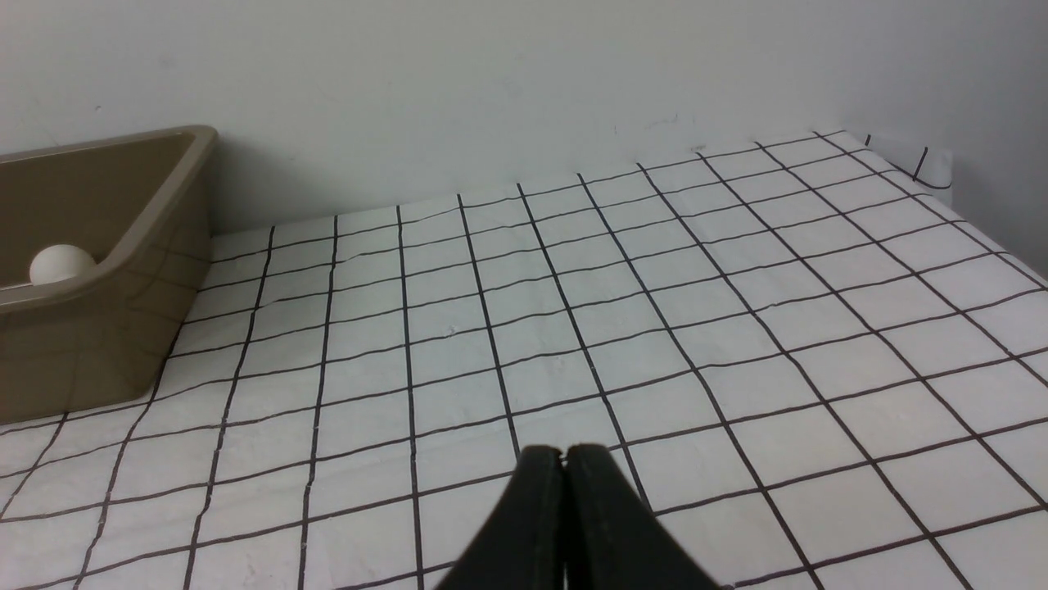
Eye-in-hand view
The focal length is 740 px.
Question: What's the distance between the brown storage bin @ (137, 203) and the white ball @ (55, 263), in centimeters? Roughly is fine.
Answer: 9

